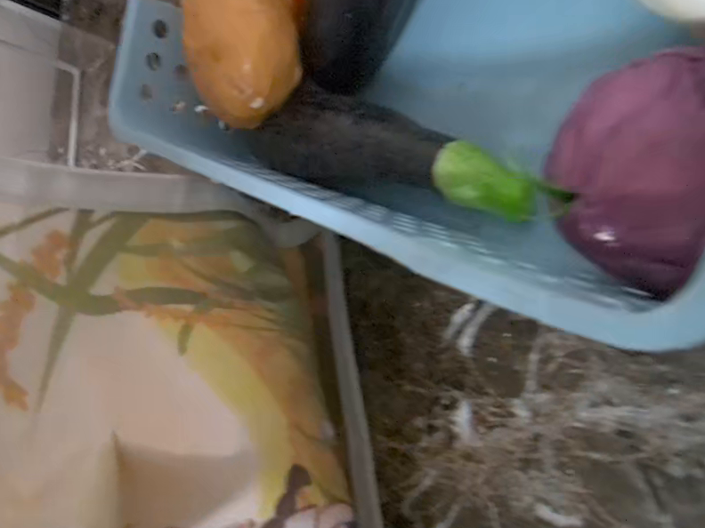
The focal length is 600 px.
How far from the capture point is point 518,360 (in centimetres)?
21.7

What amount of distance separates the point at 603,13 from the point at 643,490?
0.468 feet

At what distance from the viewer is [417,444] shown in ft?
0.790

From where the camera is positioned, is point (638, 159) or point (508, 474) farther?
point (508, 474)

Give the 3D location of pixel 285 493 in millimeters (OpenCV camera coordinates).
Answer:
(-25, 79, 208)

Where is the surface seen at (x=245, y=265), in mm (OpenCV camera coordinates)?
(-47, 2, 255)

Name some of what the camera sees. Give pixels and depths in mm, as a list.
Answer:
- potato (239, 23): 253 mm
- purple cabbage (647, 168): 142 mm

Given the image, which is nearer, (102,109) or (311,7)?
(311,7)

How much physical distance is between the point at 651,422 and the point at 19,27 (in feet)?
2.566

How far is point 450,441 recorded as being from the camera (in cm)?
23.0

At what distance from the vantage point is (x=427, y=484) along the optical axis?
23.3 cm

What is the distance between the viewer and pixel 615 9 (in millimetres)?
209

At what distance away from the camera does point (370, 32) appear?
0.254 meters

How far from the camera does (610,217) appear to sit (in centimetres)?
14.6

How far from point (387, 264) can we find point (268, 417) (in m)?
0.087

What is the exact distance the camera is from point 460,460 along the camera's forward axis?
225 mm

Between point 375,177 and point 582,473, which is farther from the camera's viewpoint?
point 375,177

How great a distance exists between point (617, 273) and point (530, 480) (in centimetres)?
8.5
